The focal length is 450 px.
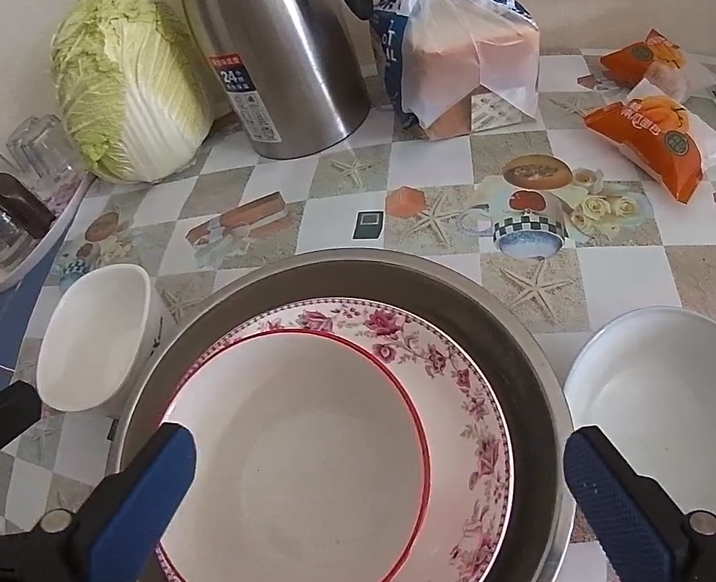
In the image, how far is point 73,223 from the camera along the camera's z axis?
0.446 m

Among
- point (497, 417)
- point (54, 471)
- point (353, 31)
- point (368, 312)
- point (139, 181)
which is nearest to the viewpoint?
point (497, 417)

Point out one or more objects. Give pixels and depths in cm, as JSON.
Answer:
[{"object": "round white bowl", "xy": [670, 408], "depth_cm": 18.4}, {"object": "pink floral dish", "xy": [461, 402], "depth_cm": 19.4}, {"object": "steel basin", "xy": [534, 365], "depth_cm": 17.8}, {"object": "red-rimmed white bowl", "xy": [295, 459], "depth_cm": 20.7}]

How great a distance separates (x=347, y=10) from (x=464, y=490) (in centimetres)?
39.1

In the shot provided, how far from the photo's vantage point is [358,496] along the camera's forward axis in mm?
196

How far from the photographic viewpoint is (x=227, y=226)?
1.187ft

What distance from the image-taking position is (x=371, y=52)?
411mm

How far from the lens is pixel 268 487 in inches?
7.96

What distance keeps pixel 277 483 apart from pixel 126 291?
0.627 ft

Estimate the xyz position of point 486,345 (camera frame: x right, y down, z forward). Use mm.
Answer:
(58, 24, 193)

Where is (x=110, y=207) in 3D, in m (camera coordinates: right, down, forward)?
(-0.278, -0.093, 0.437)

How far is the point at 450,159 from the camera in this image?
33.4 centimetres

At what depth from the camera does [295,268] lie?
246mm

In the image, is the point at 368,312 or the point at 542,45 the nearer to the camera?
the point at 368,312

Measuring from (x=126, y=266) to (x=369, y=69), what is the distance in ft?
1.005

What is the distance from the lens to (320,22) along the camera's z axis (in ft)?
0.998

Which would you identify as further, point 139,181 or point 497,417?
point 139,181

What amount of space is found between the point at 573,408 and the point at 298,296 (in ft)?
0.497
